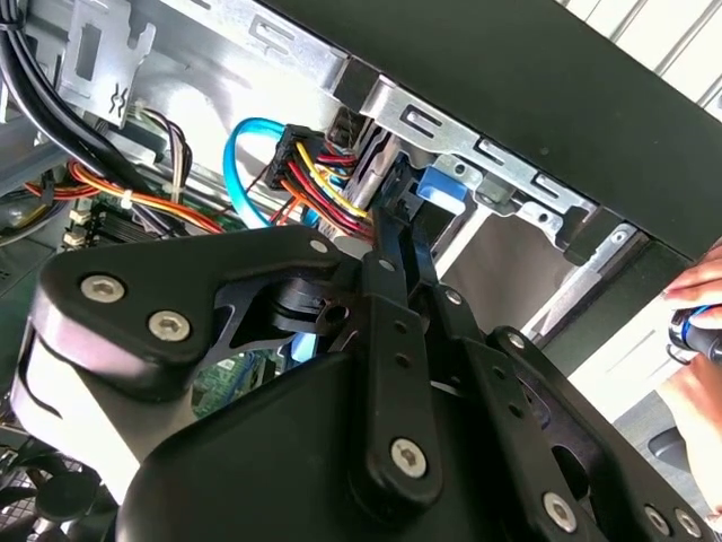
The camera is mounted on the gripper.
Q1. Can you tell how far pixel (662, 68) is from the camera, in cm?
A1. The depth is 28.1cm.

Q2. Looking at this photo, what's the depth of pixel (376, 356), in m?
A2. Close to 0.082m.

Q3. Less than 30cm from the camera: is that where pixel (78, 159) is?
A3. yes

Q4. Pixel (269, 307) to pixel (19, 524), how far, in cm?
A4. Around 34.6cm, point to point.

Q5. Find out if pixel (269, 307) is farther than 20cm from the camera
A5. no

